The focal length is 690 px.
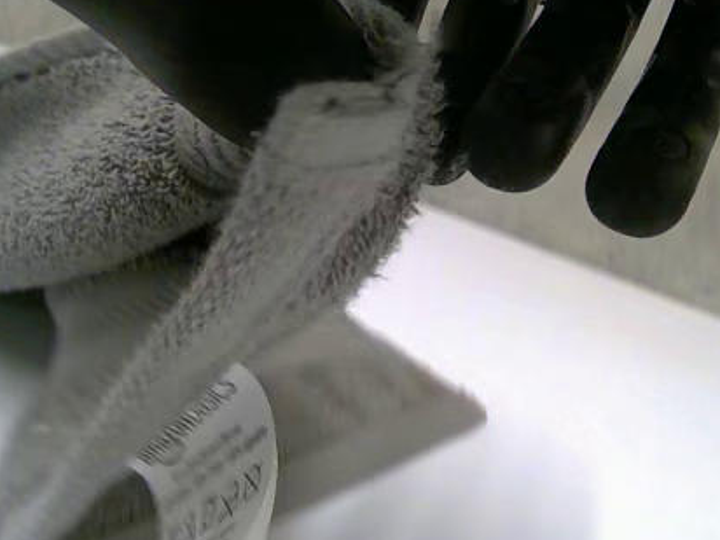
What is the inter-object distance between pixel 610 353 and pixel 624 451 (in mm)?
131

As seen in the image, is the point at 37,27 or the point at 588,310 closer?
the point at 588,310

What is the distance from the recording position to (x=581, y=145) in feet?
2.073

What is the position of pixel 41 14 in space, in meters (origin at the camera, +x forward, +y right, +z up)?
(0.808, -0.365, 0.294)

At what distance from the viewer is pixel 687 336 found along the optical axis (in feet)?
1.821

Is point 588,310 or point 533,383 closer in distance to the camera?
point 533,383

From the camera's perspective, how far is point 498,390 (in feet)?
1.219

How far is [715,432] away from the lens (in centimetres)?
39.8

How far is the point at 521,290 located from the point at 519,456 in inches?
9.65

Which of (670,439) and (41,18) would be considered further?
(41,18)

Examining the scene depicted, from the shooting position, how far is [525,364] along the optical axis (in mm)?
415

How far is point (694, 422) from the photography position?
1.320 ft

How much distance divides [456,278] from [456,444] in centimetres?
23.4

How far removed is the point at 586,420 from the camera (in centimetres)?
36.7

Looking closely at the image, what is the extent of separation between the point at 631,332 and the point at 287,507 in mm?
360

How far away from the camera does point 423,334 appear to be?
1.382 ft

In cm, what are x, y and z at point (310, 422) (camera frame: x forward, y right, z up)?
(30.1, -2.1, -6.5)
